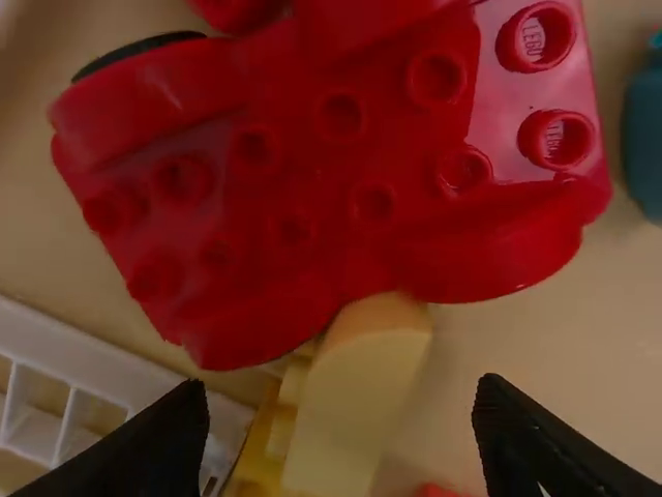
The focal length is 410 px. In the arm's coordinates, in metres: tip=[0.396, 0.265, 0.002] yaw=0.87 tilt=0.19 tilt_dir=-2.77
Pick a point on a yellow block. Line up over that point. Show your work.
Yellow block: at (352, 413)
Spot straight below the gripper: (341, 399)
Gap right in the picture ≈ 0.003 m
Gap up in the picture ≈ 0.006 m (measured in the arm's xy plane; from this camera angle, the point appears below the landing spot)
Picture right, in the arm's axes = (cos(yaw), sin(yaw)) = (cos(0.87), sin(0.87)) = (0.645, 0.764)
Picture up, in the arm's axes = (-sin(yaw), cos(yaw)) = (-0.764, 0.645)
Move = gap right × picture right + gap up × picture up = 0.003 × (0.645, 0.764) + 0.006 × (-0.764, 0.645) = (-0.003, 0.006) m
Goal = tip + move = (0.396, 0.265) + (-0.003, 0.006) = (0.393, 0.271) m
Distance to move = √((-0.003)² + 0.006²) = 0.007 m
Lined up to begin with (within 0.02 m)? 0.007 < 0.02, so yes
